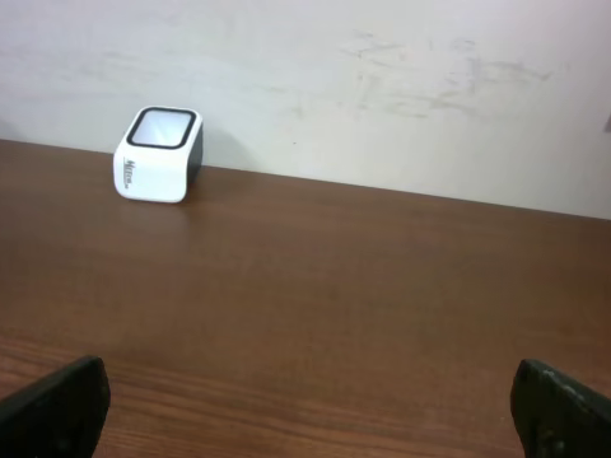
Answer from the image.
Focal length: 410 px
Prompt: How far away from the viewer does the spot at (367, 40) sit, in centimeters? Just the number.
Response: 53.6

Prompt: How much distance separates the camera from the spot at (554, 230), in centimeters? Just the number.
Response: 56.4

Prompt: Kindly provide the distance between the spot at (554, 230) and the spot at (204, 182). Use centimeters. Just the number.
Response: 49.4

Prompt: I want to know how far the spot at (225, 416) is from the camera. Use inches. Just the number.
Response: 10.7

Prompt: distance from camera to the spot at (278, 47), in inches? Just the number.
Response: 21.8

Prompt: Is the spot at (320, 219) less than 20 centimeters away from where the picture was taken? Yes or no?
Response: No

